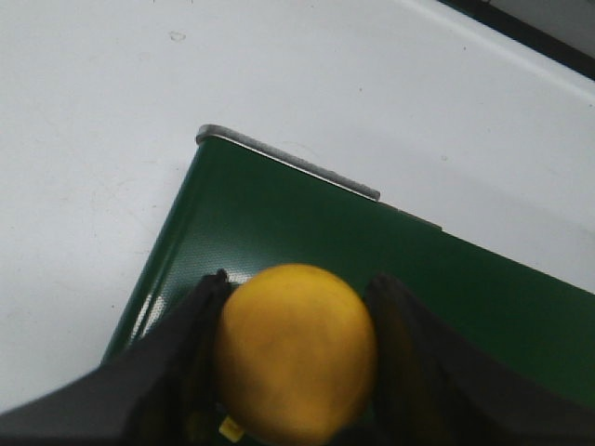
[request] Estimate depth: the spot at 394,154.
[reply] Approx. 11.4 in.
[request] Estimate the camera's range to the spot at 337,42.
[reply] Approx. 11.8 in.
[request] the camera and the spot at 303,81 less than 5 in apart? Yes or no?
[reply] No.
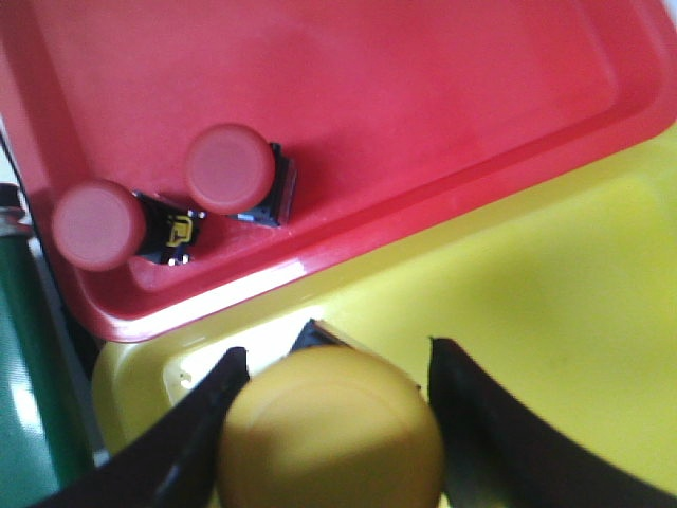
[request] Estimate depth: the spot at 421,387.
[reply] Approx. 3.6 in.
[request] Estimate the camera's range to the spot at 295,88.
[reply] Approx. 11.5 in.
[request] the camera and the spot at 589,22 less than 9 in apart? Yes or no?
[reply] No.
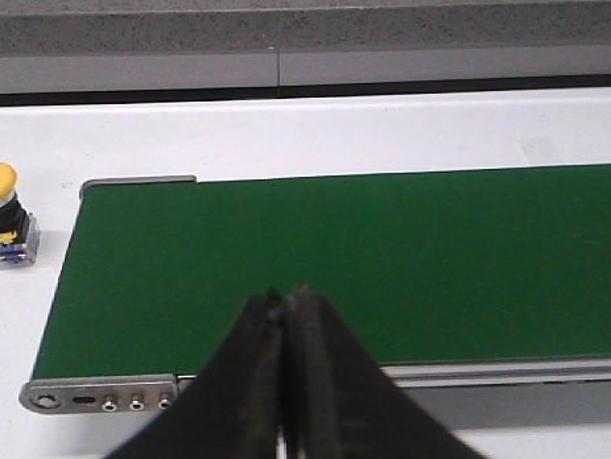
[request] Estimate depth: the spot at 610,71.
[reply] Approx. 24.9 in.
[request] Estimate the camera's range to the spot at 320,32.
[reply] Approx. 22.6 in.
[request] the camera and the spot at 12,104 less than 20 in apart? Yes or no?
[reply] No.
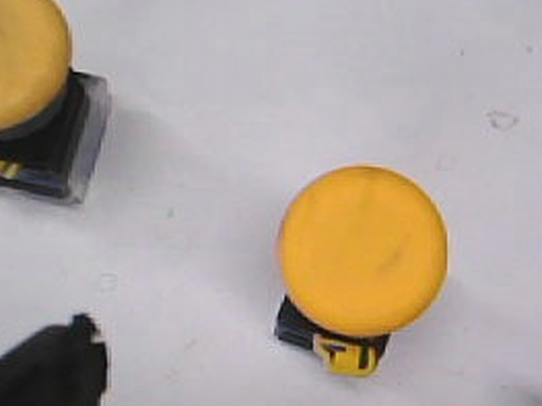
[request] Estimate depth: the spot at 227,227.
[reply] Approx. 11.8 in.
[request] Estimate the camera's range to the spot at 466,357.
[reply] Approx. 11.3 in.
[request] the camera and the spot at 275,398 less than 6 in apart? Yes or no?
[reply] No.
